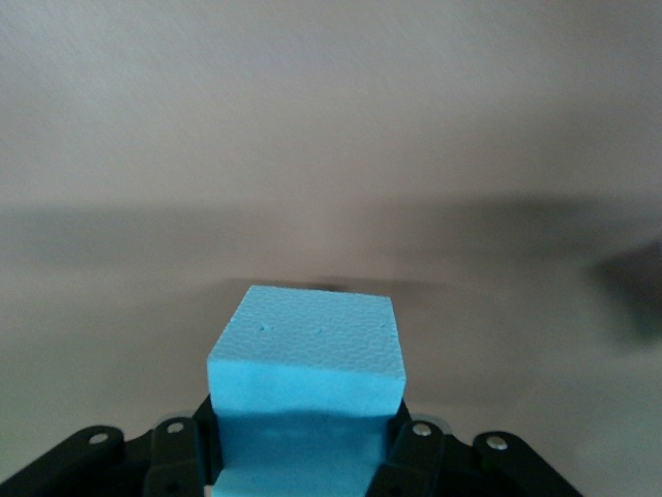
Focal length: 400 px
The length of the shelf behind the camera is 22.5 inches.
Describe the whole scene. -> A black gripper at the bottom of the view holds a light blue, foam-like block with a textured top. Behind it is a blurry, plain grey-beige surface with soft shadows, and a dark blurred shape sits at the right edge.
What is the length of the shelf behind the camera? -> 22.5 inches
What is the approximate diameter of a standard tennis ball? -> A standard tennis ball is about 6.7 centimetres in diameter.
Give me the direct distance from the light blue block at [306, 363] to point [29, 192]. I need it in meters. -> 0.169 meters.
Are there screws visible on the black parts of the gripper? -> Yes, there are.
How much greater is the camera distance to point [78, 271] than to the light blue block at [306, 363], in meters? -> 0.085 meters.
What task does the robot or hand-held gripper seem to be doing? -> It seems to be holding a foam-like block between its jaws.
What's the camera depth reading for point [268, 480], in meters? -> 0.134 meters.
